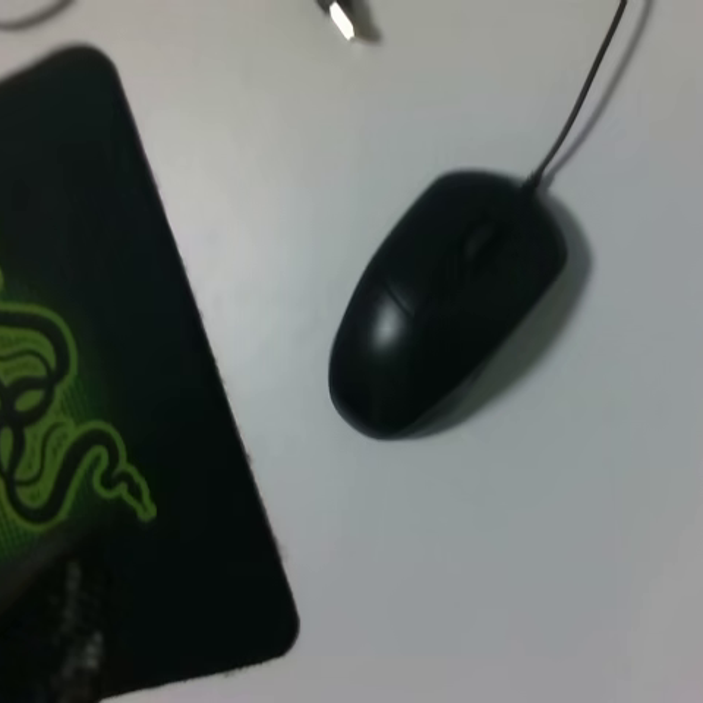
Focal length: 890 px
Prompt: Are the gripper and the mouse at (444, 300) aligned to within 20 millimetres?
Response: no

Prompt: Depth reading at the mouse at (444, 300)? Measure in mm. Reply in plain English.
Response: Relative to the camera, the mouse at (444, 300) sits at a depth of 313 millimetres.

